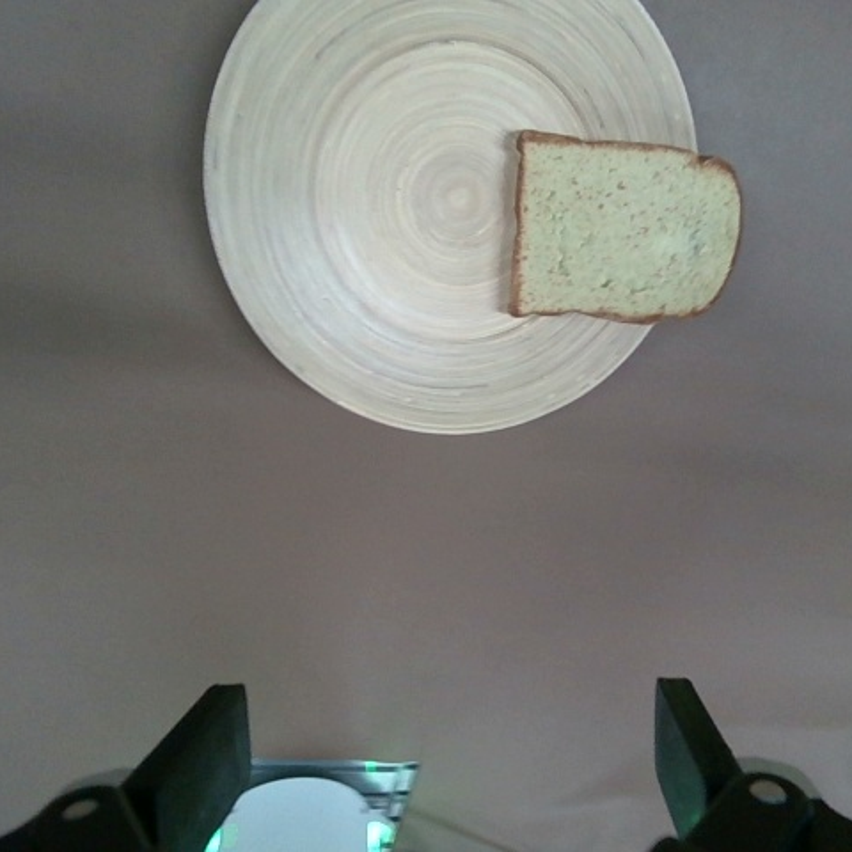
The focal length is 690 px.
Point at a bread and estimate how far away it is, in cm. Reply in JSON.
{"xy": [629, 229], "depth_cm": 43.7}
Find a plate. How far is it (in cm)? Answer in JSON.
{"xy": [370, 116], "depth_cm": 41.1}
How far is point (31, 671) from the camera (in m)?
0.535
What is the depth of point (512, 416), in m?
0.488
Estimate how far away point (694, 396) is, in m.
0.559
